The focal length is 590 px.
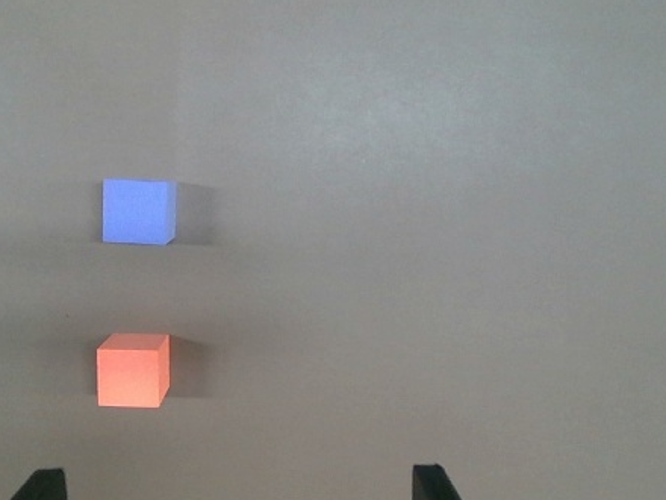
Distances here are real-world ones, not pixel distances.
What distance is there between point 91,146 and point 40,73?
0.290 feet

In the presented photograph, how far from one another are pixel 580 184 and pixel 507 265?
0.11m

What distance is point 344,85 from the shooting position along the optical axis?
23.76 inches

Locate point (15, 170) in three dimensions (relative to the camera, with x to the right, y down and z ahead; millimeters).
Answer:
(-333, -84, 587)

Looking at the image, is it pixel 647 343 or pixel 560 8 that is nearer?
pixel 560 8

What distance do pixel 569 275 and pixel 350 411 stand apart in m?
0.28

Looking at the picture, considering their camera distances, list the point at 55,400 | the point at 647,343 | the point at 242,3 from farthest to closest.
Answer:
the point at 647,343 > the point at 55,400 > the point at 242,3

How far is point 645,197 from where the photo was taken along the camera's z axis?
64.6cm

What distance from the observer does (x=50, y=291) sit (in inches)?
23.98

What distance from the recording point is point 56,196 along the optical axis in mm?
595

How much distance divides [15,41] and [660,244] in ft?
2.32

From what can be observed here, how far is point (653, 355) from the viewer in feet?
2.21

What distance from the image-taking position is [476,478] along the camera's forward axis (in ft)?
2.23

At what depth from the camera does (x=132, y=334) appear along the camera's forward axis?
0.62 meters

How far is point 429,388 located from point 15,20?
1.911ft

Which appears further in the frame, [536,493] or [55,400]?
[536,493]

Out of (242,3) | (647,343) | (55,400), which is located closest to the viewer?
(242,3)

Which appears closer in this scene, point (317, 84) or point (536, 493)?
point (317, 84)

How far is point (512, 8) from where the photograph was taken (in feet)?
1.99

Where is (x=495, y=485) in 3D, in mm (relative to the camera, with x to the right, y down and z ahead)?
(186, 271, 684)

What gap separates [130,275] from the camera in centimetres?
61.4

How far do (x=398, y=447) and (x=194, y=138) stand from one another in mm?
409

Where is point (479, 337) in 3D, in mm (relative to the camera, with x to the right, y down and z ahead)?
(158, 96, 655)
